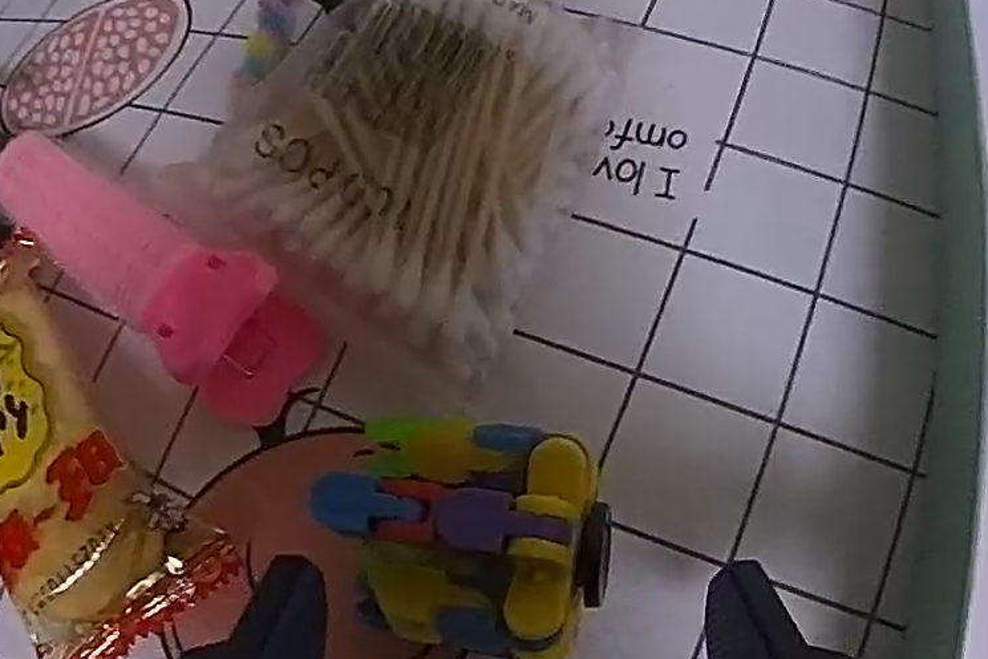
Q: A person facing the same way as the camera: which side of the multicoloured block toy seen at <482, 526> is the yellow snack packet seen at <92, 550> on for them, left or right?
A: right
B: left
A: B
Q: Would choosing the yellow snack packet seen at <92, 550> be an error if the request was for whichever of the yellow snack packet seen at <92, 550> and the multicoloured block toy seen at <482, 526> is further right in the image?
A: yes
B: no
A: A
